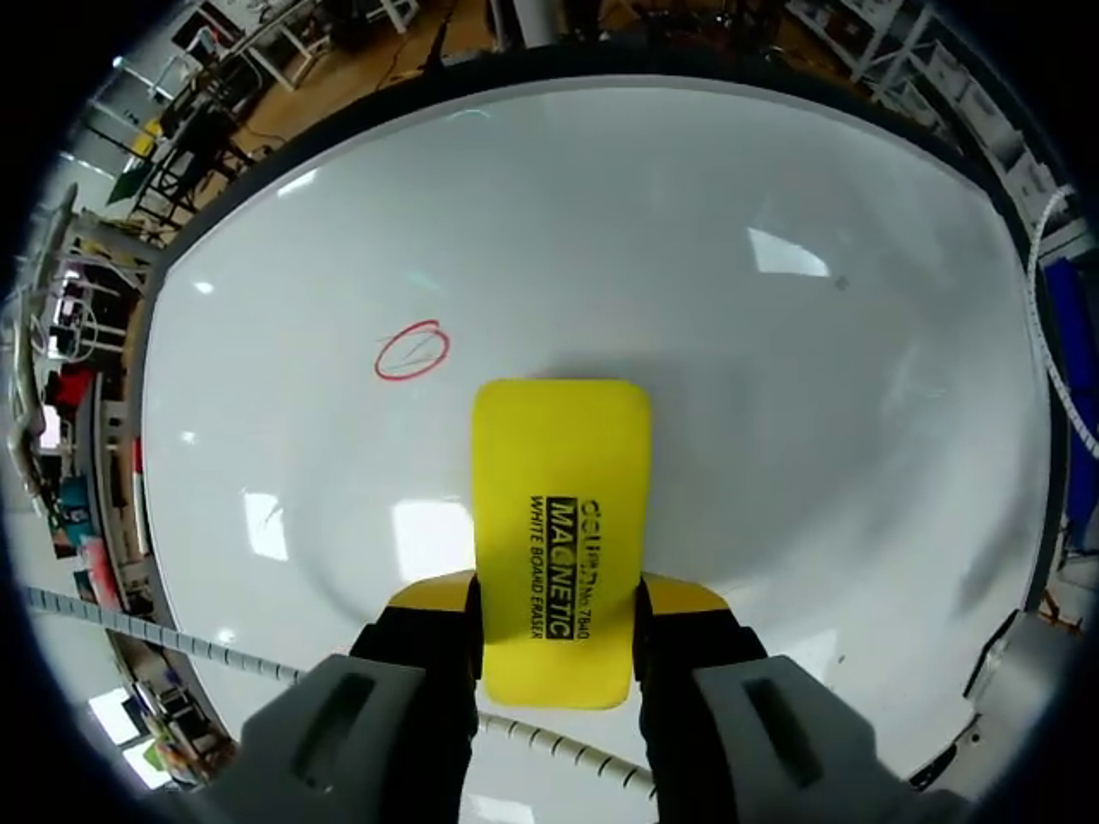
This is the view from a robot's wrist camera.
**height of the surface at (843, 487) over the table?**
Its height is 0 mm.

